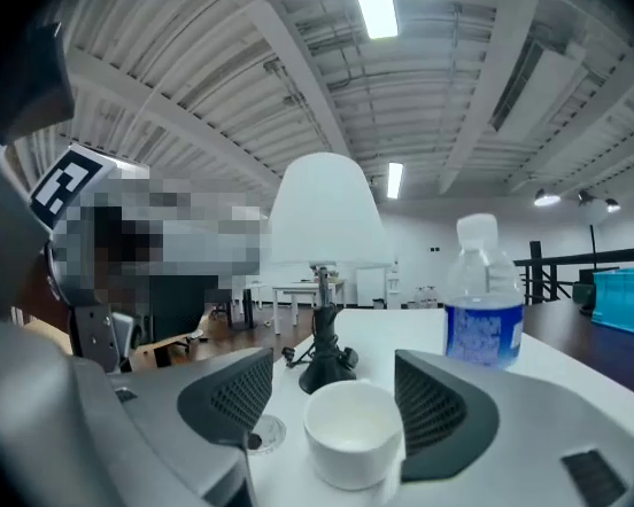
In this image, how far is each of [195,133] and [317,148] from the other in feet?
5.646

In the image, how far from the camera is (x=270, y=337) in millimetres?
2253

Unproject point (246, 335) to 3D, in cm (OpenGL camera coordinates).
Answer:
(-105.1, -118.1, -231.7)

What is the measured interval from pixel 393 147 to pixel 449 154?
3.493ft

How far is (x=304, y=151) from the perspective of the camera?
8.616 ft

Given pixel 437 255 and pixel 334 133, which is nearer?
pixel 334 133

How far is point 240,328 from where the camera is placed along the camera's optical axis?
2.603m

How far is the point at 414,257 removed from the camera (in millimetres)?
3348

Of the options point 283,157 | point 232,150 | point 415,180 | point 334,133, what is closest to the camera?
point 334,133

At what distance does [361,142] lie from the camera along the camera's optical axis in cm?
235.9

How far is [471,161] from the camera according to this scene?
2.297m

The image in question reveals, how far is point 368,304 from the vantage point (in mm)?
3567

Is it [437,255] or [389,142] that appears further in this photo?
[437,255]

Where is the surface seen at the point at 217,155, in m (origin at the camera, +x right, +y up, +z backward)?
(-1.417, 1.384, -2.144)

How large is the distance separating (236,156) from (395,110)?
89.22 inches

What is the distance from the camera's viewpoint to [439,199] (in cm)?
320.9

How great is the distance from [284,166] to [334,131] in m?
1.457

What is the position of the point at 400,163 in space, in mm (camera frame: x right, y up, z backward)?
(1068, 1206, -1994)

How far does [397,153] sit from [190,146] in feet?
10.788

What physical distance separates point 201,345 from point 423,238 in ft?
14.158

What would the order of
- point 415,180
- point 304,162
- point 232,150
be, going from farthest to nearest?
point 415,180, point 232,150, point 304,162

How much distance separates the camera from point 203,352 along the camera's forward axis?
1700mm
